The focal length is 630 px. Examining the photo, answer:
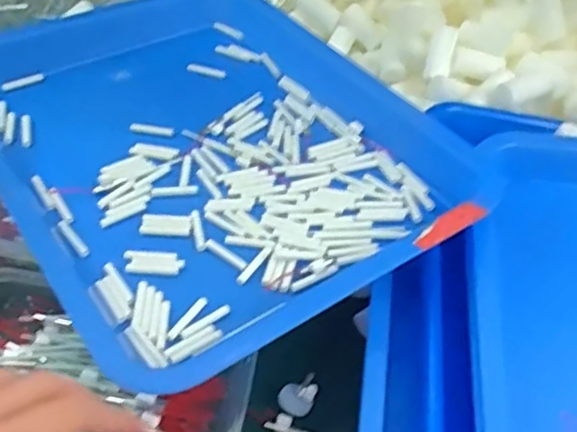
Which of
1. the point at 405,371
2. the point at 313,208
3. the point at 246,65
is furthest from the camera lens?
the point at 246,65

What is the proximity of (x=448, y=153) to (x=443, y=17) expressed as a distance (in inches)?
6.59

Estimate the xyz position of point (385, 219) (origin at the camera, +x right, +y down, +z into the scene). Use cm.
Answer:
(6.0, 0.3, 39.8)

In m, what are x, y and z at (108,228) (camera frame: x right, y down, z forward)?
(-0.111, 0.008, 0.382)

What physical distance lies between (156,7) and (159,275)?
10.43 inches

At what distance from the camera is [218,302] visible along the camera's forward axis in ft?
1.143

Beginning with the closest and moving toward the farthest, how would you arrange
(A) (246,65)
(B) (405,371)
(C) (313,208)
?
1. (B) (405,371)
2. (C) (313,208)
3. (A) (246,65)

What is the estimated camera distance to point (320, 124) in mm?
465

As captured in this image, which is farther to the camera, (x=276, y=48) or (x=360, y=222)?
(x=276, y=48)

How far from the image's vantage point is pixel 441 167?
1.399 feet

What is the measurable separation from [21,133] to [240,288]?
200mm

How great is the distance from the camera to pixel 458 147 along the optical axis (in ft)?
1.434

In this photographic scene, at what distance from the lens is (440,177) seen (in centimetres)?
42.0

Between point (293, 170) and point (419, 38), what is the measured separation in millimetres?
178

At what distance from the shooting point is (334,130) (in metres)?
0.460

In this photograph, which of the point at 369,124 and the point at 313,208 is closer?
the point at 313,208

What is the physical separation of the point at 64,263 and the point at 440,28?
34.5 centimetres

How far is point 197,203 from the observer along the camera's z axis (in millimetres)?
402

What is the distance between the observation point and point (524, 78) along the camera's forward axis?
0.488m

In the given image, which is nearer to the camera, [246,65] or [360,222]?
[360,222]

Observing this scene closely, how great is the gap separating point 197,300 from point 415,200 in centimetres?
15.6

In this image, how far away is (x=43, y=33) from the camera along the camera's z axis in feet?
1.558

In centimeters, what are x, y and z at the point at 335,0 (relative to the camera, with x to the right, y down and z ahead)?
(4.2, -19.9, 60.6)
